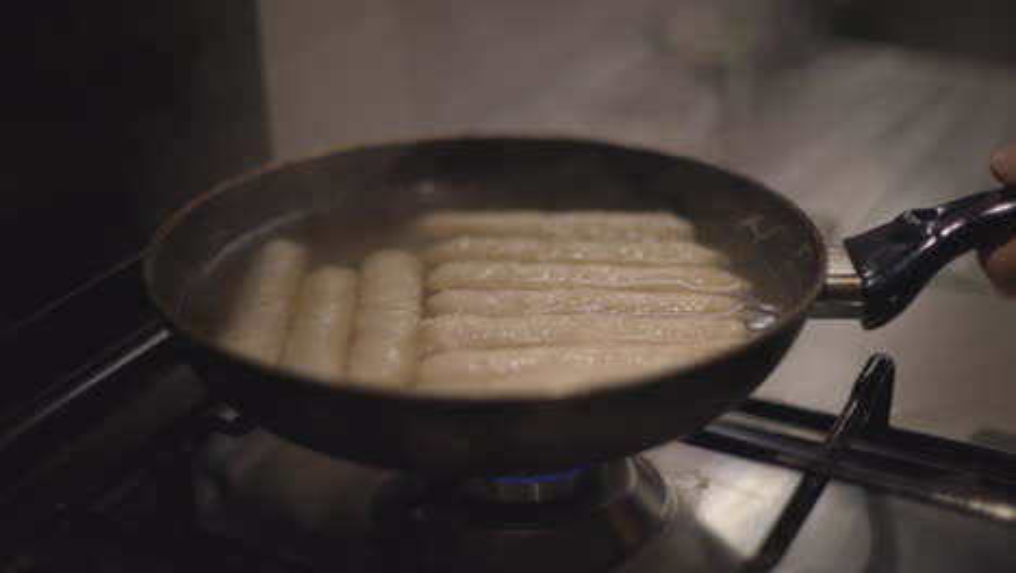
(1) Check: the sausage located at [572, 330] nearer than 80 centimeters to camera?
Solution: yes
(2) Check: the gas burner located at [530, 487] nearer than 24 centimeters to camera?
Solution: no
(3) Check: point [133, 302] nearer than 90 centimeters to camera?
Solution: yes
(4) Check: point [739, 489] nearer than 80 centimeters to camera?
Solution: yes
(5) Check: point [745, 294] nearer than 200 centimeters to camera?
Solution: yes
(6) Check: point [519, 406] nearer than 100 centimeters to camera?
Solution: yes
